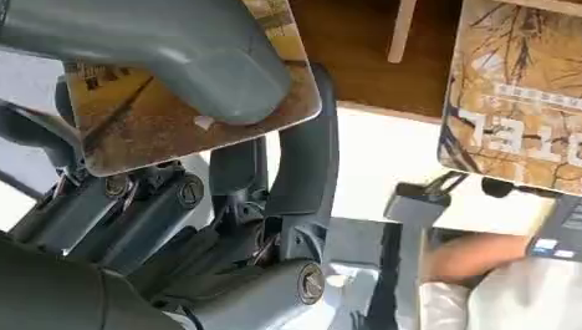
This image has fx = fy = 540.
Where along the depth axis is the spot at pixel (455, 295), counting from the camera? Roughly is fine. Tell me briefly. Looks like 89 centimetres.
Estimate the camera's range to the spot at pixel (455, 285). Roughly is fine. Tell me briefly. It's 90 centimetres away.
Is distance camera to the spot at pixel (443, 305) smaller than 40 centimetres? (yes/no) No
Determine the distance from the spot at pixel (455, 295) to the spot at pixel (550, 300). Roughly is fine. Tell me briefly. Around 14 centimetres.
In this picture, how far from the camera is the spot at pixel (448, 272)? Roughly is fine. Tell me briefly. The camera is 91 centimetres from the spot at pixel (448, 272).
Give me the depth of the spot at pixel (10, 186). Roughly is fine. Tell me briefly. Maybe 339 centimetres.
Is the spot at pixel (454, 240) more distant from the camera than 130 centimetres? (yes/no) No
